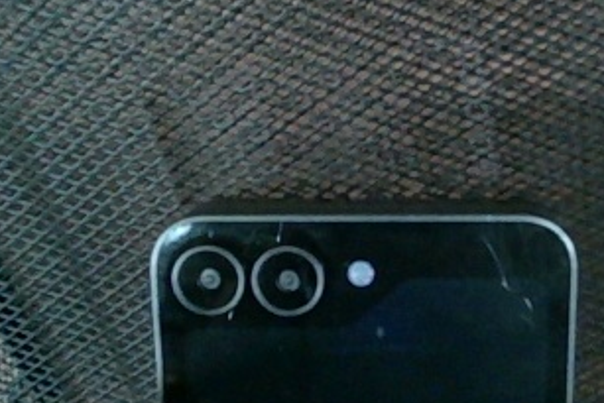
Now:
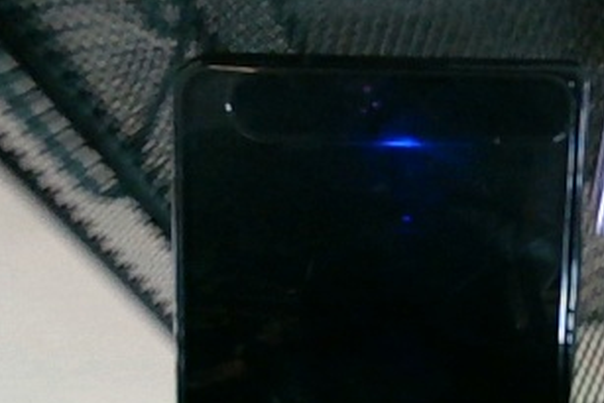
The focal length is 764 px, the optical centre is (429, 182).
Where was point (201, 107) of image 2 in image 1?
moved
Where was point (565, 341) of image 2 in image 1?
moved
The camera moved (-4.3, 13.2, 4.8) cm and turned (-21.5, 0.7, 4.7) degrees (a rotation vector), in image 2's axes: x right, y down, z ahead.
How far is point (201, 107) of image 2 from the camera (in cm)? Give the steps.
Match in image 1: it moved, so can't triangulate
Depth: about 13.0 cm
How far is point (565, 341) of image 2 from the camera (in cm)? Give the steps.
Match in image 1: it moved, so can't triangulate
Depth: about 13.8 cm
